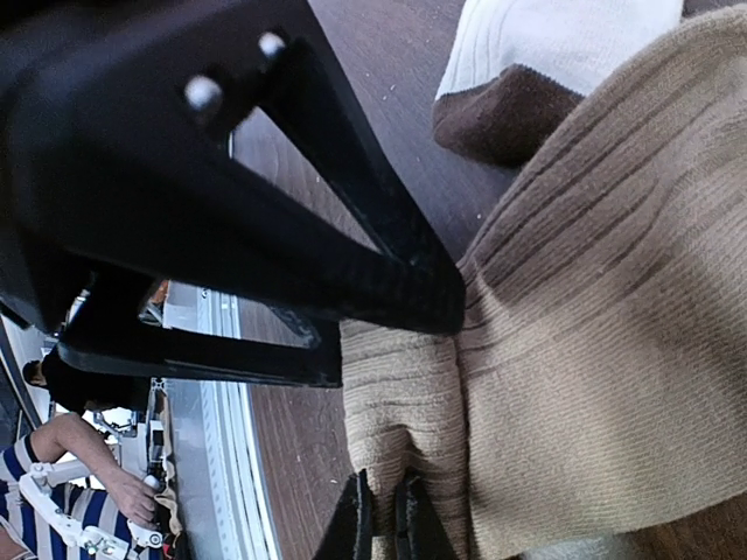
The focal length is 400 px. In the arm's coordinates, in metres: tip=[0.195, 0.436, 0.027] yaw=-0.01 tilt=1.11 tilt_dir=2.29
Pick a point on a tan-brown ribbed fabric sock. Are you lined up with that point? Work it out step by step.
Tan-brown ribbed fabric sock: at (581, 413)
Where the gripper would land, going straight down: (420, 482)
Gap right in the image: about 0.048 m
Gap up in the image: about 0.017 m
Image right, in the arm's axes = (cos(yaw), sin(yaw)) = (cos(-0.01), sin(-0.01)) = (1.000, -0.010)
Image up, in the arm's axes = (-sin(yaw), cos(yaw)) = (0.010, 1.000)
Move = gap right * image right + gap up * image up = 0.048 * (1.000, -0.010) + 0.017 * (0.010, 1.000) = (0.048, 0.017) m
Goal = tip + move = (0.195, 0.436) + (0.048, 0.017) = (0.243, 0.453) m
Length of the move = sqrt(0.048^2 + 0.017^2) = 0.051 m
Lined up (within 0.02 m)? 0.051 >= 0.02, so no
